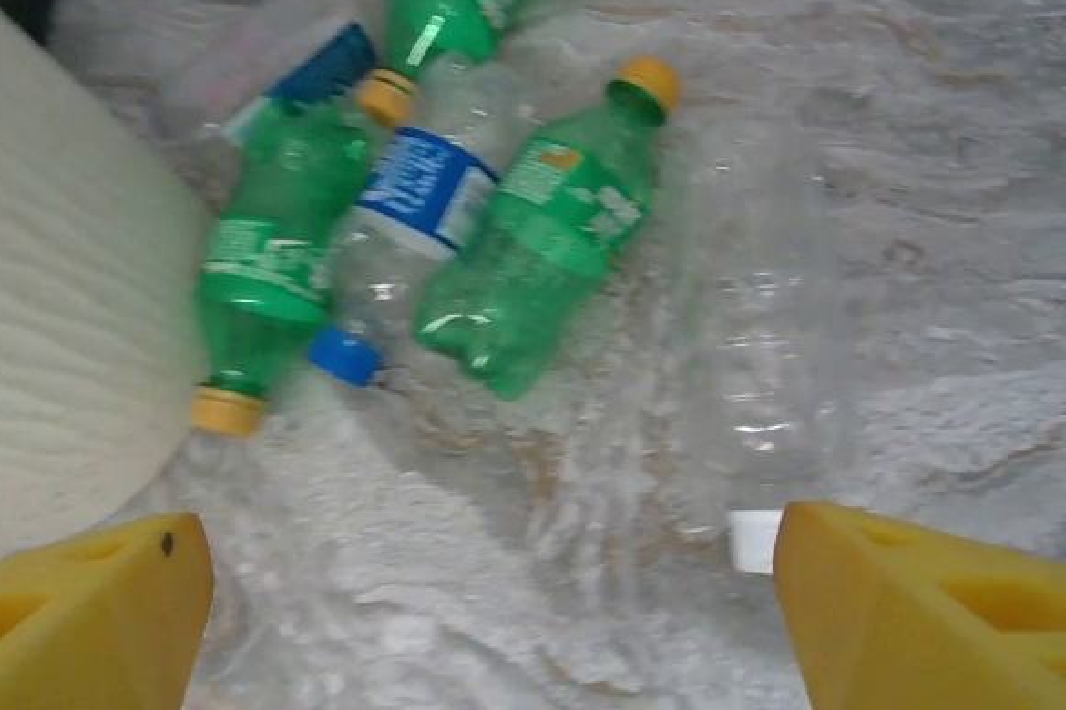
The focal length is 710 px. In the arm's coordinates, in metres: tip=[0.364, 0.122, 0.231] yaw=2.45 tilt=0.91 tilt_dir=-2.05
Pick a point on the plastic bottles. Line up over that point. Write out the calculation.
Plastic bottles: at (538, 246)
Spot straight below the gripper: (638, 584)
Gap right in the picture ≈ -0.021 m
Gap up in the picture ≈ 0.121 m
Picture right, in the arm's axes = (cos(yaw), sin(yaw)) = (cos(2.45), sin(2.45)) = (-0.770, 0.638)
Picture up, in the arm's axes = (-sin(yaw), cos(yaw)) = (-0.638, -0.770)
Move = gap right × picture right + gap up × picture up = -0.021 × (-0.770, 0.638) + 0.121 × (-0.638, -0.770) = (-0.061, -0.107) m
Goal = tip + move = (0.364, 0.122) + (-0.061, -0.107) = (0.303, 0.015) m
Length of the move = √((-0.061)² + (-0.107)²) = 0.123 m
Lined up before moving (within 0.02 m)? 0.123 ≥ 0.02, so no
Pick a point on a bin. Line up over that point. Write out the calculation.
Bin: at (10, 346)
Spot straight below the gripper: (638, 584)
Gap right in the picture ≈ -0.192 m
Gap up in the picture ≈ 0.076 m
Picture right, in the arm's axes = (cos(yaw), sin(yaw)) = (cos(2.45), sin(2.45)) = (-0.770, 0.638)
Picture up, in the arm's axes = (-sin(yaw), cos(yaw)) = (-0.638, -0.770)
Move = gap right × picture right + gap up × picture up = -0.192 × (-0.770, 0.638) + 0.076 × (-0.638, -0.770) = (0.099, -0.181) m
Goal = tip + move = (0.364, 0.122) + (0.099, -0.181) = (0.463, -0.059) m
Length of the move = √(0.099² + (-0.181)²) = 0.206 m
Lined up before moving (within 0.02 m)? 0.206 ≥ 0.02, so no
